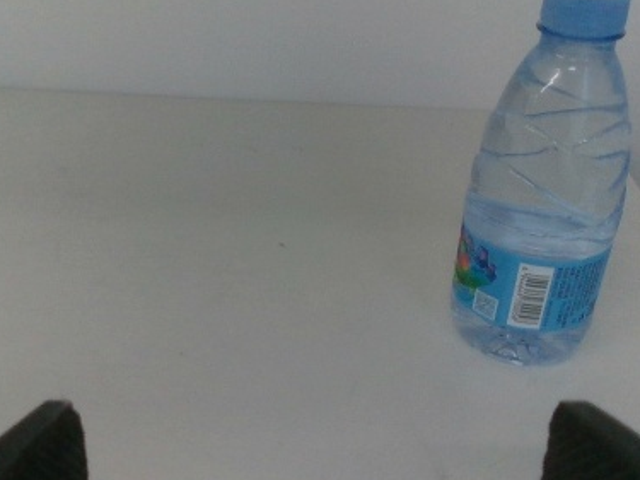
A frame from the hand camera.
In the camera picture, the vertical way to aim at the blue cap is up.
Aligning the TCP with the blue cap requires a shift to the right.
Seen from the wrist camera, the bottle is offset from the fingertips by 10.2 centimetres to the right.
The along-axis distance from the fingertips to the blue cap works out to 19.9 centimetres.
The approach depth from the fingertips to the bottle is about 20.5 centimetres.
